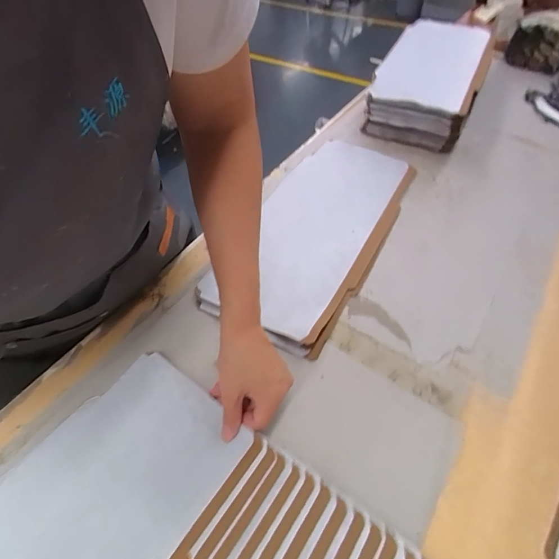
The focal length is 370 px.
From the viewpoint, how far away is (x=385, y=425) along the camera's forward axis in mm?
389

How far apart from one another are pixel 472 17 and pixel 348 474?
1.305m

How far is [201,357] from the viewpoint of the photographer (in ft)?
1.455

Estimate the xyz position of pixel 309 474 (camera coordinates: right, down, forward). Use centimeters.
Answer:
(2.9, 19.0, 36.0)

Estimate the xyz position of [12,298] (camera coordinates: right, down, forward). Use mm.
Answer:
(-178, 13, 247)

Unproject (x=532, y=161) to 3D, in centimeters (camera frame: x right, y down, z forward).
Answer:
(46.4, -21.6, 67.9)

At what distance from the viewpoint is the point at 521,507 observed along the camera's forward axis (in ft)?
1.158

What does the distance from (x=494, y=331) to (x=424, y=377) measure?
5.37 inches

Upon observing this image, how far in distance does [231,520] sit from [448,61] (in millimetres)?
861

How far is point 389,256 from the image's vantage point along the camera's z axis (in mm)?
630

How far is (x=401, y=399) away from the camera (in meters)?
0.408

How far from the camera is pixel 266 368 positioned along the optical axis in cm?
35.2

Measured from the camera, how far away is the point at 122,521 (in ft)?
1.126

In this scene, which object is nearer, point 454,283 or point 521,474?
point 521,474

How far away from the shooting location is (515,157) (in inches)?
25.96

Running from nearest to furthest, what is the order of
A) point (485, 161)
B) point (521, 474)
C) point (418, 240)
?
point (521, 474) → point (418, 240) → point (485, 161)

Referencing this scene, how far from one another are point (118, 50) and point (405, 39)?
78.7 cm

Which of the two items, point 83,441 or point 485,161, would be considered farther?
point 485,161

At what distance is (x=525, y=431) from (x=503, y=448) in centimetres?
3.3

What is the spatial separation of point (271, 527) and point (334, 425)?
11.2 centimetres

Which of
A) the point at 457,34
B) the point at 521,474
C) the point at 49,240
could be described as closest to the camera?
the point at 49,240

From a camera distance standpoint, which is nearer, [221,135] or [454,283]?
[221,135]

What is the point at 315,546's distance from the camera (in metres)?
0.328
